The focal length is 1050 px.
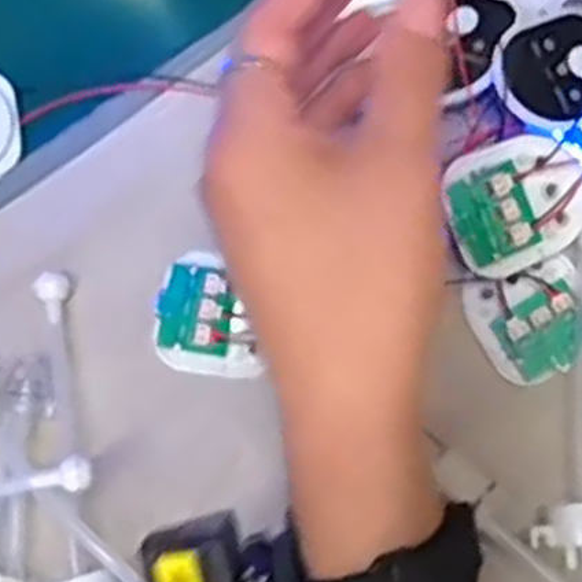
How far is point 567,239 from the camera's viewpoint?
1.355 feet

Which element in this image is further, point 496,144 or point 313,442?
point 496,144

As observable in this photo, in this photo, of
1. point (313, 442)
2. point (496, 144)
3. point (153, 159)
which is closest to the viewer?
point (313, 442)

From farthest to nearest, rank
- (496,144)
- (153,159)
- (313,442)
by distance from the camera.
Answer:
(153,159) > (496,144) > (313,442)

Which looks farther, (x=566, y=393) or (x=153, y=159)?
(x=153, y=159)

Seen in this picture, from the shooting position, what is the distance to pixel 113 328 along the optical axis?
1.434 ft

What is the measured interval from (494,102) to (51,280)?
7.57 inches

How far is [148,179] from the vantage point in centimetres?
45.2

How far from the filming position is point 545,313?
16.12 inches

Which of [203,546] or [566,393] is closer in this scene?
[203,546]

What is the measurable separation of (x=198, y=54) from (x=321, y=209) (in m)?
0.194

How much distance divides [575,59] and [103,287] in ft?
0.709

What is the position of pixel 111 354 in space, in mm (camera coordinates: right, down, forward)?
(-71, 26, 434)

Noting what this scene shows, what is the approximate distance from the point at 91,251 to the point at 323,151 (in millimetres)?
174

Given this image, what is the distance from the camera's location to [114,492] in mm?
426

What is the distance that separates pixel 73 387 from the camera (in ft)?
1.412

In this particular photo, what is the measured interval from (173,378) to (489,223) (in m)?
0.140

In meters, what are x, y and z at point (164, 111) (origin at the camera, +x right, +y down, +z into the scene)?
(-0.054, -0.077, 0.459)

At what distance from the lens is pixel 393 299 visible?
297mm

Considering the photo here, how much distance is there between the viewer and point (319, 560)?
30.4 centimetres

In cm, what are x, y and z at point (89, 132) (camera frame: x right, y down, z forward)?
(-8.6, -6.9, 46.5)

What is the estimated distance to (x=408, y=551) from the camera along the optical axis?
29.6 cm

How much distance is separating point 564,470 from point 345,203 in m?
0.171
